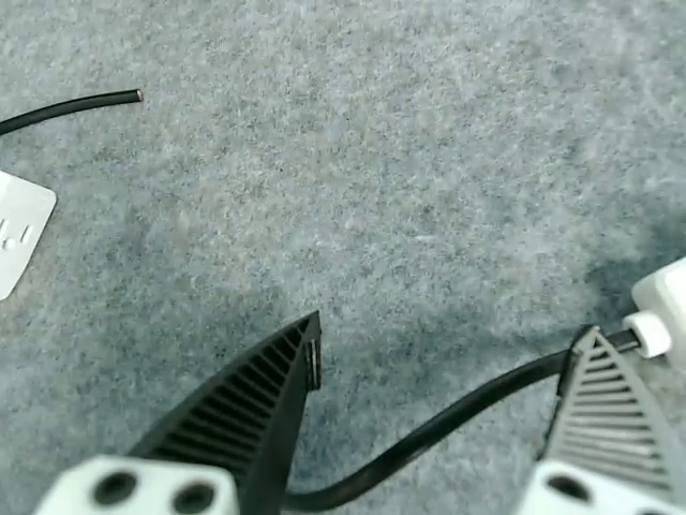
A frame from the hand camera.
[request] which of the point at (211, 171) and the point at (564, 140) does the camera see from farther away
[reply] the point at (211, 171)
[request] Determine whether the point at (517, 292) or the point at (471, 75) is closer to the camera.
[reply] the point at (517, 292)
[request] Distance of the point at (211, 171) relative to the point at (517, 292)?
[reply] approximately 120 mm
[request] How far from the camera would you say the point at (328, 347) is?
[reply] approximately 158 mm
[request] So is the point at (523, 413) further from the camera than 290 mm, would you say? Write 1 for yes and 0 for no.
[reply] 0
